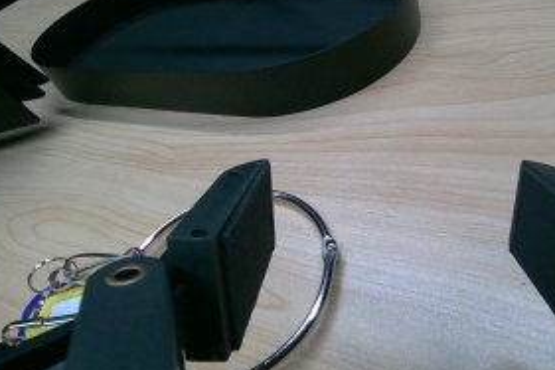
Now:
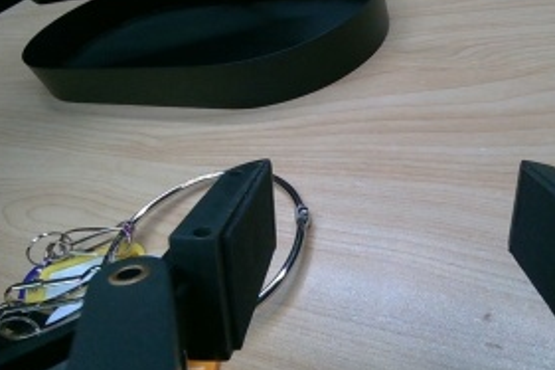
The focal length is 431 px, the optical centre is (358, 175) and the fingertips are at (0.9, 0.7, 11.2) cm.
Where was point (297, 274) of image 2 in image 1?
[323, 319]
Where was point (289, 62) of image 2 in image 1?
[314, 68]
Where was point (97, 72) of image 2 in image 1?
[107, 73]
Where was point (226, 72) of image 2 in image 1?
[245, 78]
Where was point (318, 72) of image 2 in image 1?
[345, 78]
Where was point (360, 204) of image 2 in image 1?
[394, 238]
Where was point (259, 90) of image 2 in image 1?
[280, 96]
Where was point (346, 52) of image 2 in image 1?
[375, 56]
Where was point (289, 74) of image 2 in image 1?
[313, 81]
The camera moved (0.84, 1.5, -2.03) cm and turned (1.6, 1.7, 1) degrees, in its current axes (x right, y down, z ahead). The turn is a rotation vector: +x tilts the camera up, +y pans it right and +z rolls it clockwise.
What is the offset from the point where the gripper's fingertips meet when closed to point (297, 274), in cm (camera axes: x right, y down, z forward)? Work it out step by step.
Match in image 1: (323, 319)
Lens distortion: small
Corrected for the turn = (323, 319) rotated by (-1.6, -1.7, -1) degrees = (312, 334)
Shift in y = 334 - 274 = 60 px
Pixels from centre = 334 - 175 = 159 px
Depth = (focal length · move down - pixels from centre · move ahead) / shift = (431 · 1.5 - 159 · (-2.03)) / 60 = (646.5 - (-322.77)) / 60 = 969.27 / 60 = 16.2 cm
Right of the camera = (x - centre x) · depth / focal length = (297 - 358) · 16.2 / 431 = -2.3 cm
Down from the camera = (y - centre y) · depth / focal length = (274 - 175) · 16.2 / 431 = 3.7 cm
Offset = (right, down, depth) - fingertips = (-2.3, 3.7, 16.2) - (0.9, 0.7, 11.2) = (-3.2, 3.0, 5.0) cm
Would closing now pinch that exact spot? no
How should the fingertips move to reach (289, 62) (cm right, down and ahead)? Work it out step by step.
Match in image 1: (314, 68)
Lens distortion: small
Corrected for the turn = (314, 68) rotated by (-1.6, -1.7, -1) degrees = (300, 81)
Shift in y = 81 - 62 = 19 px
Pixels from centre = 81 - 175 = -94 px
Depth = (focal length · move down - pixels from centre · move ahead) / shift = (431 · 1.5 - (-94) · (-2.03)) / 19 = (646.5 - 190.82) / 19 = 455.68 / 19 = 24.0 cm
Right of the camera = (x - centre x) · depth / focal length = (289 - 358) · 24.0 / 431 = -3.8 cm
Down from the camera = (y - centre y) · depth / focal length = (62 - 175) · 24.0 / 431 = -6.3 cm
Offset = (right, down, depth) - fingertips = (-3.8, -6.3, 24.0) - (0.9, 0.7, 11.2) = (-4.7, -7.0, 12.8) cm
Would closing now pinch that exact spot? no
